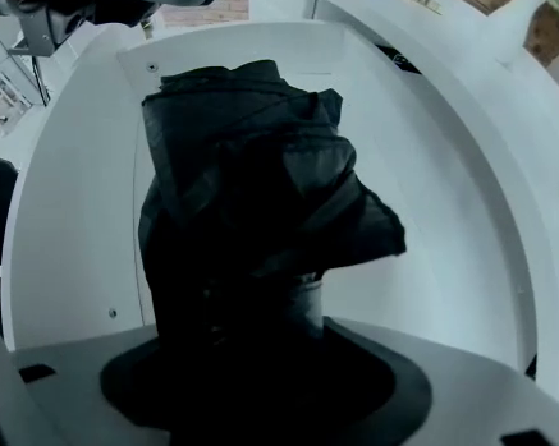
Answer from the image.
How far are the umbrella near column 251, row 208 and the drawer floor near column 439, row 196 from each other? Answer: 17.1 centimetres
How far are point column 302, row 83 and point column 436, row 298 from each other? Answer: 30.8 centimetres
How far are point column 362, row 147 and point column 118, row 77 from each other? Answer: 30.5 centimetres
How far are point column 248, row 102 and point column 333, row 289 from each other? Answer: 15.3 centimetres
Tell me the distance from the viewpoint to the umbrella near column 251, row 208. Answer: 6.5 centimetres
Find out if the drawer floor near column 439, row 196 is farther than 8 centimetres from the camera Answer: yes
Range to point column 302, row 83? Answer: 23.9 centimetres
